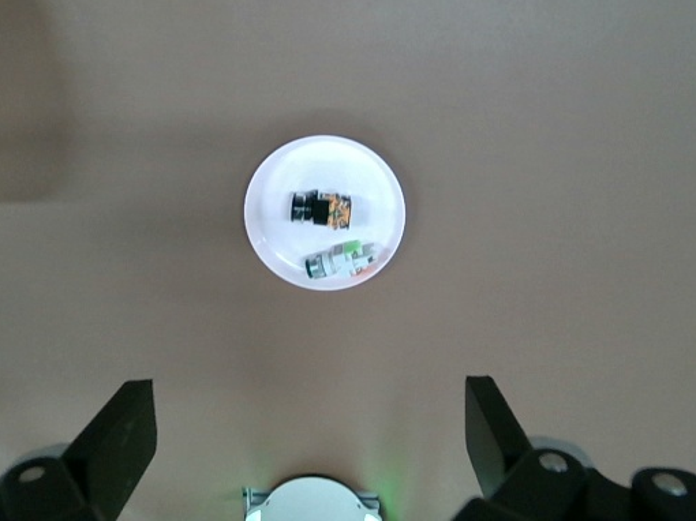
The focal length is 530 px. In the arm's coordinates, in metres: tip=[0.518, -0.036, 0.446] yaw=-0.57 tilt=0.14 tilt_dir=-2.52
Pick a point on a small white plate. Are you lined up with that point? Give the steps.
Small white plate: at (333, 165)
Where the gripper would land: (351, 153)
Error right in the image ≈ -0.020 m
Error up in the image ≈ -0.015 m
Image right, in the arm's axes = (cos(yaw), sin(yaw)) = (cos(-0.57), sin(-0.57)) = (0.842, -0.540)
Image up, in the arm's axes = (-sin(yaw), cos(yaw)) = (0.540, 0.842)
Move = error right × image right + error up × image up = -0.020 × (0.842, -0.540) + (-0.015) × (0.540, 0.842) = (-0.025, -0.002) m
Goal = tip + move = (0.518, -0.036) + (-0.025, -0.002) = (0.493, -0.038) m
Distance to move = √((-0.025)² + (-0.002)²) = 0.025 m
Lined up (within 0.02 m)? 0.025 ≥ 0.02, so no
